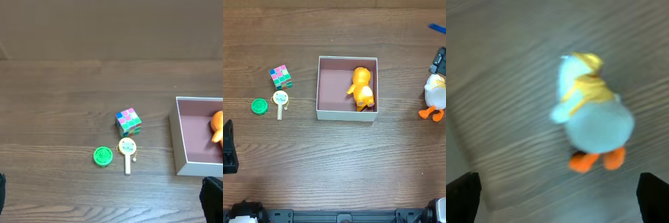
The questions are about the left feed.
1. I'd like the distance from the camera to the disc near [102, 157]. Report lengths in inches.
about 21.2in
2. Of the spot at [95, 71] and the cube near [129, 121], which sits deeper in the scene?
the spot at [95, 71]
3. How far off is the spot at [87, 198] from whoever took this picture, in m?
about 0.498m
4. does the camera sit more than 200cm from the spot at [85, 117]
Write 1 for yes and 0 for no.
0
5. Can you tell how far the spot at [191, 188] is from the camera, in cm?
about 51.3cm
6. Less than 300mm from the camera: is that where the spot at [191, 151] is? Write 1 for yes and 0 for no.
0
